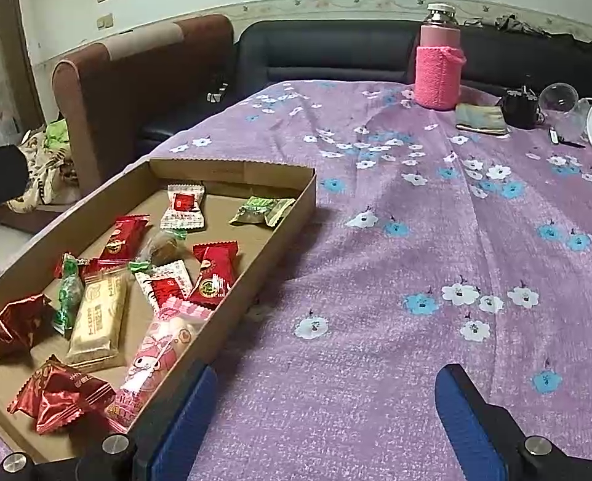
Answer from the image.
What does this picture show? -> A cardboard box of wrapped snacks and sweets sits on a table with a purple floral cloth, with a pink-sleeved bottle and a black sofa farther back and the gripper's two fingers at the bottom.
I need to know which is nearer the camera, the spot at pixel (x=159, y=446) or the purple floral tablecloth at pixel (x=516, y=274). Answer in a sentence. -> Between the spot at pixel (x=159, y=446) and the purple floral tablecloth at pixel (x=516, y=274), the one closer to the camera is the spot at pixel (x=159, y=446).
What's the range from the camera to the pink-sleeved bottle at pixel (x=437, y=67)? Answer in a sentence. -> The image puts the pink-sleeved bottle at pixel (x=437, y=67) at a depth of 550 mm.
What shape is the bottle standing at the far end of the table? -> It is an upright cylinder.
